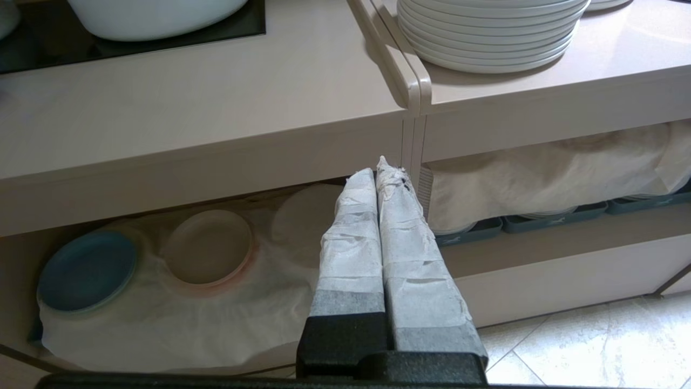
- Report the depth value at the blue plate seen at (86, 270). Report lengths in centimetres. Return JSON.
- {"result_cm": 77.8}
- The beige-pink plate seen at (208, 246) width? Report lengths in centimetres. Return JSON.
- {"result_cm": 19.2}
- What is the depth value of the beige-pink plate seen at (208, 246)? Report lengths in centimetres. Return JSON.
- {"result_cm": 80.2}
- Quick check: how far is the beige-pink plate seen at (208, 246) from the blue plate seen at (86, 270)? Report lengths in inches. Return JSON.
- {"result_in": 10.8}
